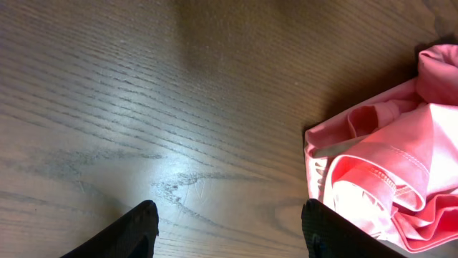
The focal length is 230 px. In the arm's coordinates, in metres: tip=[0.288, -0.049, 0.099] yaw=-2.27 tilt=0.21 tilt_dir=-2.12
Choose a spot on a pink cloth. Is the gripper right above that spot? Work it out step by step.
Pink cloth: pixel (385, 182)
Going straight down, the gripper lands at: (202, 115)
Offset right in the image ≈ 0.111 m
Offset up in the image ≈ -0.024 m
Image right, in the arm's axes = (cos(yaw), sin(yaw)) = (cos(-2.27), sin(-2.27)) = (-0.644, -0.765)
Image up, in the arm's axes = (-sin(yaw), cos(yaw)) = (0.765, -0.644)
Move = offset right · image right + offset up · image up = 0.111 · (-0.644, -0.765) + (-0.024) · (0.765, -0.644) = (-0.090, -0.069) m
Target = tip + move = (0.288, -0.049) + (-0.090, -0.069) = (0.198, -0.118) m
Length of the move = √((-0.090)² + (-0.069)²) = 0.113 m
Lined up (within 0.02 m)? 0.113 ≥ 0.02, so no
